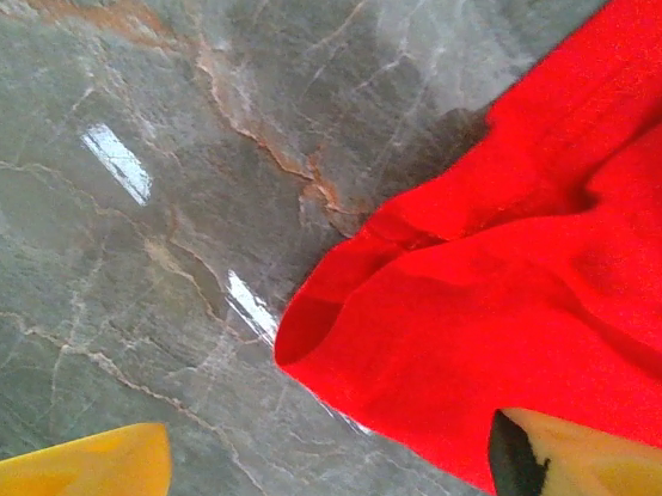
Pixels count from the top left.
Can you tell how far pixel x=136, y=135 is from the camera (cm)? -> That's 9.9 cm.
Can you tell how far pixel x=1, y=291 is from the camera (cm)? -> That's 11.1 cm.
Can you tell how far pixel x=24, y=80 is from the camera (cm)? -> That's 9.3 cm.
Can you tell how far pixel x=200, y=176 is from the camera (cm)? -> That's 10.3 cm.
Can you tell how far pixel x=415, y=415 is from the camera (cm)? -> That's 12.6 cm.
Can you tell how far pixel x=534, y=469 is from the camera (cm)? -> That's 7.6 cm.
